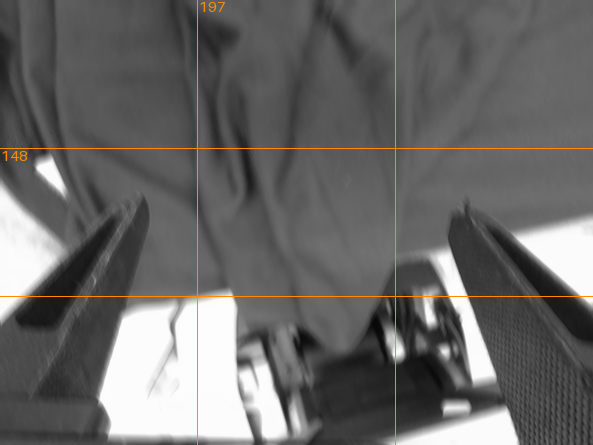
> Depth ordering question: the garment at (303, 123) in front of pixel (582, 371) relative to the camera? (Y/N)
N.
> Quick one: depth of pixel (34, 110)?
143 mm.
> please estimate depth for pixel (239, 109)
164 mm.
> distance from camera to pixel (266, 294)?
204 mm.
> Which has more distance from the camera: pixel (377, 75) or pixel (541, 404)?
Pixel (377, 75).
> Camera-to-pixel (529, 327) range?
88 mm.
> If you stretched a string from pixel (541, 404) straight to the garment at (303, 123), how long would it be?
126 mm.
